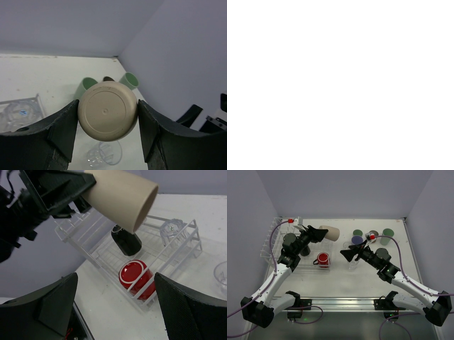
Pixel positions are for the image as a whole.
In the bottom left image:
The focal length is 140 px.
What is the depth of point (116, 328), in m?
0.43
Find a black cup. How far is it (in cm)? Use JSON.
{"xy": [127, 242], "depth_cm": 48.1}
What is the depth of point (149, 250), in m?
0.56
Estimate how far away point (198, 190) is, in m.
0.62
